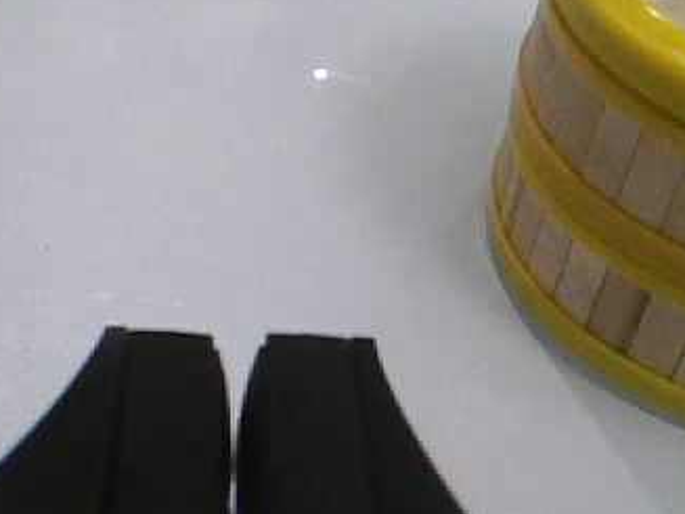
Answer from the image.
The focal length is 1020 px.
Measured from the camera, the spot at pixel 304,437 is 9.4 cm away.
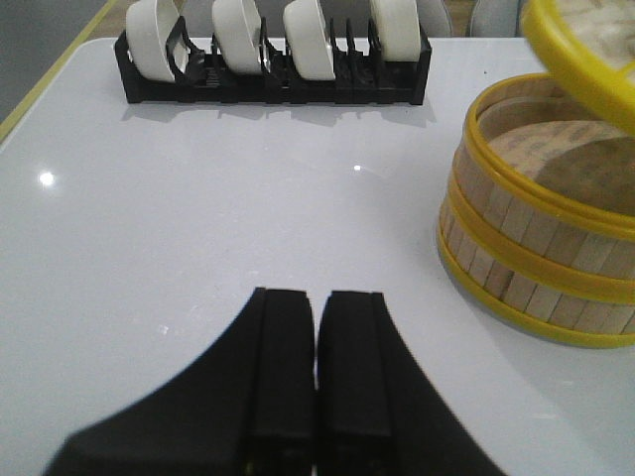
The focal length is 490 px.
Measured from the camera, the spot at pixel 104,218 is 49.1 cm away.
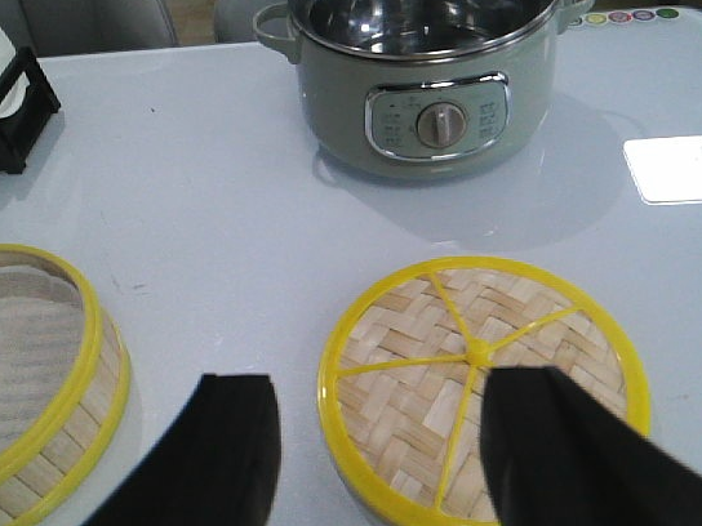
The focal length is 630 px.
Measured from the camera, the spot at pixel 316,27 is 57.0 cm away.
